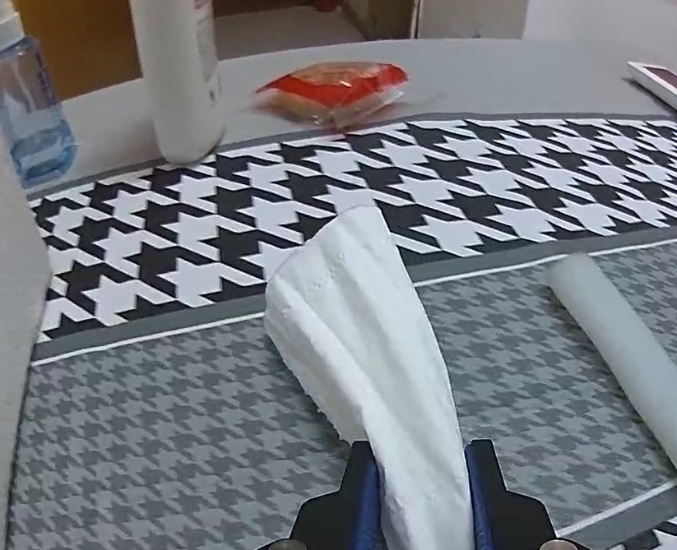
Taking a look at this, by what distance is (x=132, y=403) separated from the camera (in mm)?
159

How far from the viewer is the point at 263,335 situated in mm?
177

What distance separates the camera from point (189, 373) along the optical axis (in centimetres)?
16.7

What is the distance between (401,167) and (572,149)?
4.18 inches

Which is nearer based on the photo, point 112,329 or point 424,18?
point 112,329

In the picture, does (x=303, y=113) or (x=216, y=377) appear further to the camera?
(x=303, y=113)

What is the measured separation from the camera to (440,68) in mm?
356

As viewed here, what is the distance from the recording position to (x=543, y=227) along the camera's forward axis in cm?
21.4

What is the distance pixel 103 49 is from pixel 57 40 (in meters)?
0.51

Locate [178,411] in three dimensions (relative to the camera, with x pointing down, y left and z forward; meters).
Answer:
(0.043, 0.053, 0.156)

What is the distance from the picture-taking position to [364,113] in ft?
0.92

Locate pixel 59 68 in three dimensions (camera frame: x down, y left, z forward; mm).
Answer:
(-625, 852, 1264)

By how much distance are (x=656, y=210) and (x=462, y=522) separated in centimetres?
20.6

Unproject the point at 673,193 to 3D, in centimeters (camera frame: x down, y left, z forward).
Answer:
(-5.1, -18.5, 23.7)

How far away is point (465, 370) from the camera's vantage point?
0.528 ft

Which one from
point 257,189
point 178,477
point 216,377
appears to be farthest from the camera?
point 257,189

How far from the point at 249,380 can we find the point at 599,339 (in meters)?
0.12

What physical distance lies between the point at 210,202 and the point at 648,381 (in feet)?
0.66

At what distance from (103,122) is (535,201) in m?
0.29

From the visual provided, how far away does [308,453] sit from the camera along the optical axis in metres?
0.14

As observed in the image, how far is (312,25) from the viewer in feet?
9.73

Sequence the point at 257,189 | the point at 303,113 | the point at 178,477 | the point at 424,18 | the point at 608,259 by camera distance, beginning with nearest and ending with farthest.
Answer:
the point at 178,477, the point at 608,259, the point at 257,189, the point at 303,113, the point at 424,18
